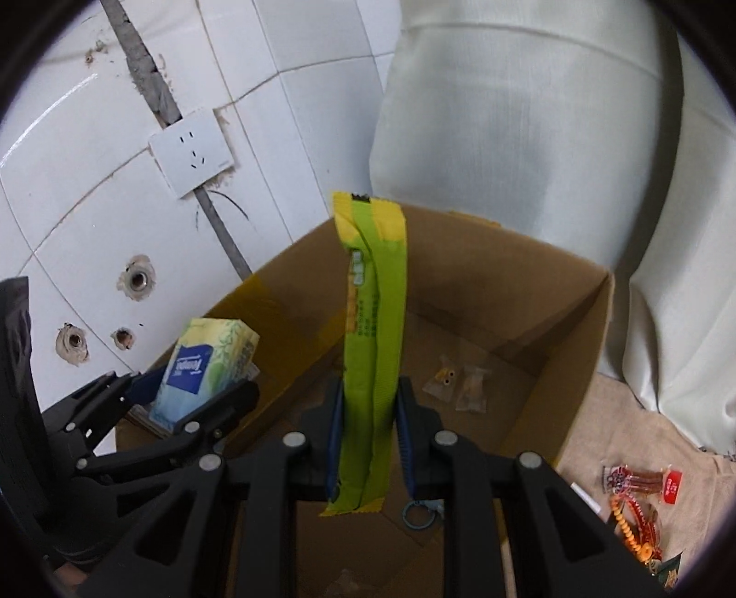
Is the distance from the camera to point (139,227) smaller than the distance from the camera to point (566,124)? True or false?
False
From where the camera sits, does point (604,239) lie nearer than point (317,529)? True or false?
True
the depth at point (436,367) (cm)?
29.5
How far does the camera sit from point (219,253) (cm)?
32.0
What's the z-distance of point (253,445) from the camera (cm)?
26.5
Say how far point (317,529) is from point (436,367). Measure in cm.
20.9
